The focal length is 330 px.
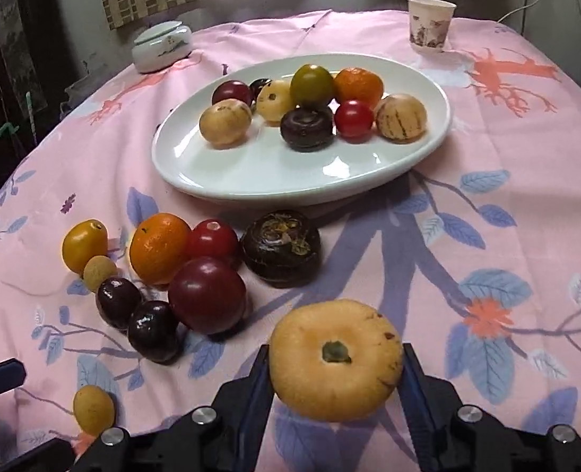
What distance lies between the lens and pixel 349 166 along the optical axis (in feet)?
0.76

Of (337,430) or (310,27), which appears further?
(310,27)

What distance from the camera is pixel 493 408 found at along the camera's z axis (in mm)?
110

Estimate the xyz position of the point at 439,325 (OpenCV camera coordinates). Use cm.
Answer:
(7.4, 4.4, 14.6)

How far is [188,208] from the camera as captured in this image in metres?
0.24

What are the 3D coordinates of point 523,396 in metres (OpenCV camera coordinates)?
(0.105, 0.072, 0.107)

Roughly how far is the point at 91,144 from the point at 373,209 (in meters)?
0.40

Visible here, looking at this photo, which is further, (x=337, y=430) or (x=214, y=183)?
(x=214, y=183)

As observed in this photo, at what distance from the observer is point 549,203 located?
0.17m

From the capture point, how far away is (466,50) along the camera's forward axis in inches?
15.38

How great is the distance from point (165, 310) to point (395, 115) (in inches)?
7.97

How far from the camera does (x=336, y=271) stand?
0.18 metres

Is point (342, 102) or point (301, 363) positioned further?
point (342, 102)

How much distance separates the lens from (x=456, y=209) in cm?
19.4

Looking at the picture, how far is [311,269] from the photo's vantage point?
175 millimetres

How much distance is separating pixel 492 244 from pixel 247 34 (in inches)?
25.39

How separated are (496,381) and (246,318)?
13.2 cm

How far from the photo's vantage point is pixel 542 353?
0.12m

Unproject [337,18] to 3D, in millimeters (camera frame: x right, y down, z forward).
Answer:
(80, -462, 575)

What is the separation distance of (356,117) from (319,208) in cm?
8.7

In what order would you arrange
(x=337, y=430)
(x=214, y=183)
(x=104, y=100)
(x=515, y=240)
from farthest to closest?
(x=104, y=100) → (x=214, y=183) → (x=515, y=240) → (x=337, y=430)

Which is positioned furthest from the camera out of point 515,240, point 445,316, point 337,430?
point 515,240

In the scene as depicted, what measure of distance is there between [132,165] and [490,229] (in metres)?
0.33
